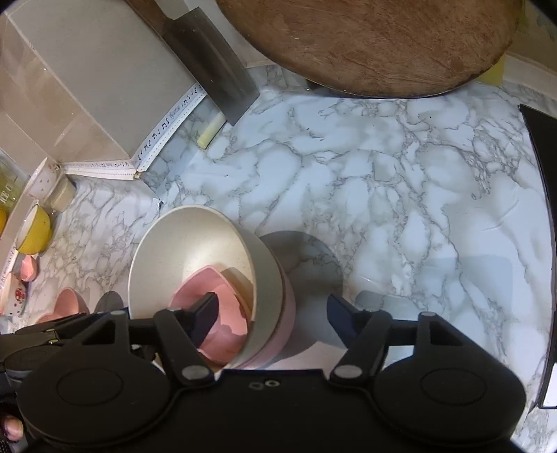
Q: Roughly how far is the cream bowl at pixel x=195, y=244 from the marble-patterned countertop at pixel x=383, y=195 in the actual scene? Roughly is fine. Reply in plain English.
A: Roughly 18 cm in a straight line.
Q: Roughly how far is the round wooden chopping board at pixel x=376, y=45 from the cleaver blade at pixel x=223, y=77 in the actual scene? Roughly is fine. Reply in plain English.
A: Roughly 23 cm in a straight line.
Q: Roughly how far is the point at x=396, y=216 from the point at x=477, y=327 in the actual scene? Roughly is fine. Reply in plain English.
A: Roughly 13 cm in a straight line.
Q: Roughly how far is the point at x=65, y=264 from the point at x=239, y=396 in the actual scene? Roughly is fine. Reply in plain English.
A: Roughly 52 cm in a straight line.
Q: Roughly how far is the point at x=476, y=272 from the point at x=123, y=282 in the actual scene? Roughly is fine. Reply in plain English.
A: Roughly 40 cm in a straight line.
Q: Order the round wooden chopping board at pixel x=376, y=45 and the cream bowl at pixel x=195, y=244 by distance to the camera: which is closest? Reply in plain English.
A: The cream bowl, it seems.
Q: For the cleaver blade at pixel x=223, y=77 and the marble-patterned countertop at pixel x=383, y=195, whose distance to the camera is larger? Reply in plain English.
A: The cleaver blade is the farther one.
